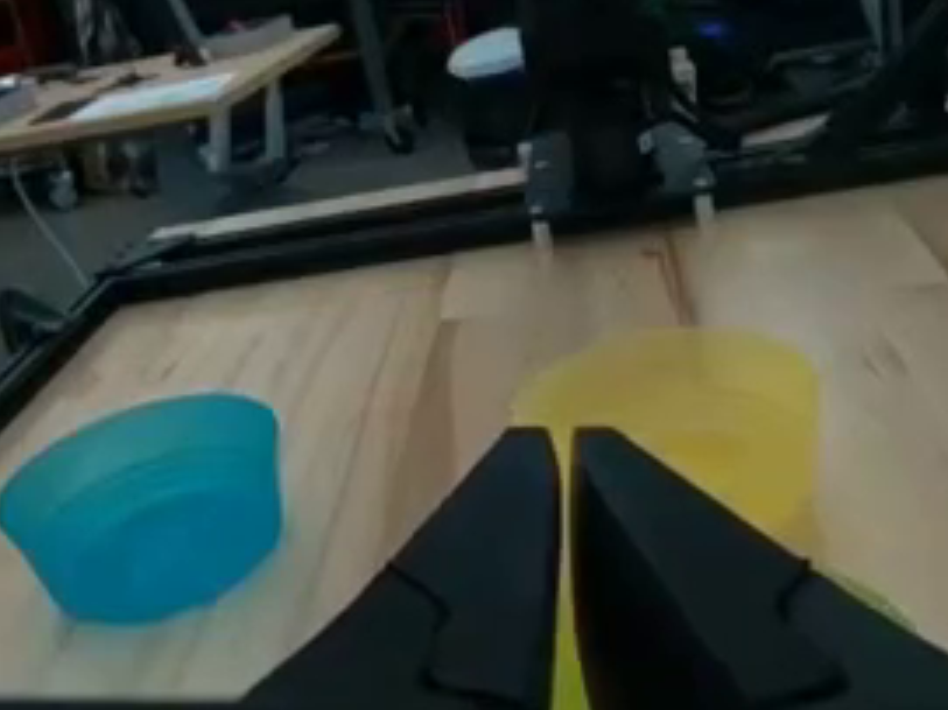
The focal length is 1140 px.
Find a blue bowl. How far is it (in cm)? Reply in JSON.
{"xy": [138, 512], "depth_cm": 47.2}
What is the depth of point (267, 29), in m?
2.601
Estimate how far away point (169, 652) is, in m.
0.419
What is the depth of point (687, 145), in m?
0.755
